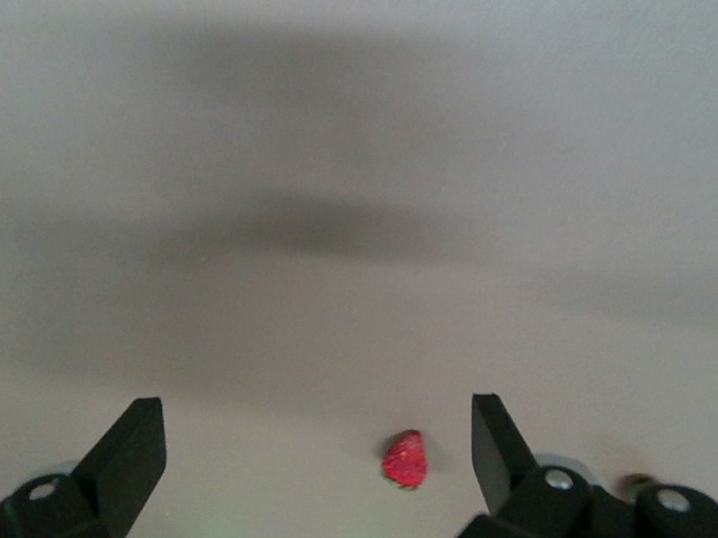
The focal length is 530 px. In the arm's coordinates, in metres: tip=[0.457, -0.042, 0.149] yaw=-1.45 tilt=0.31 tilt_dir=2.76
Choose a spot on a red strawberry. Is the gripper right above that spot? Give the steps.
Red strawberry: at (406, 467)
Going straight down, the gripper lands at: (371, 219)
Offset right in the picture ~ 0.025 m
Offset up in the picture ~ -0.185 m
Picture right, in the arm's axes = (cos(yaw), sin(yaw)) = (cos(-1.45), sin(-1.45)) = (0.121, -0.993)
Picture up, in the arm's axes = (-sin(yaw), cos(yaw)) = (0.993, 0.121)
Move = offset right * picture right + offset up * picture up = 0.025 * (0.121, -0.993) + (-0.185) * (0.993, 0.121) = (-0.181, -0.047) m
Target = tip + move = (0.457, -0.042) + (-0.181, -0.047) = (0.276, -0.089) m
Length of the move = sqrt((-0.181)**2 + (-0.047)**2) = 0.187 m
Lined up (within 0.02 m)? 0.187 >= 0.02, so no
